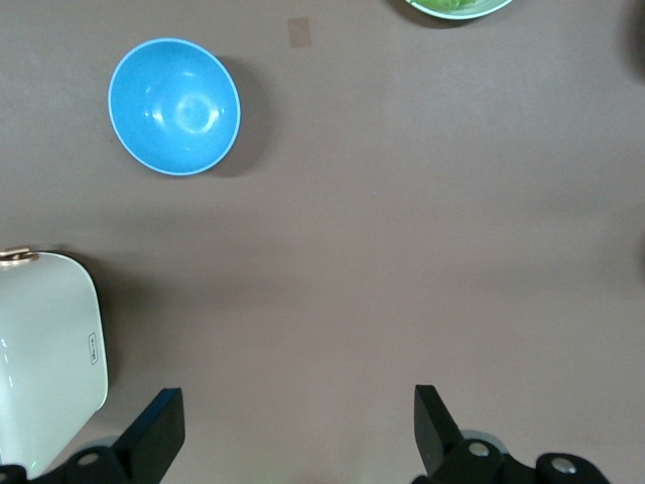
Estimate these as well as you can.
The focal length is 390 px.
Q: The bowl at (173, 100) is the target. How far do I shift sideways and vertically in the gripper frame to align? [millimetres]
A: left by 162 / up by 202
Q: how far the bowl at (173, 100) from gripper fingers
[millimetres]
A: 391
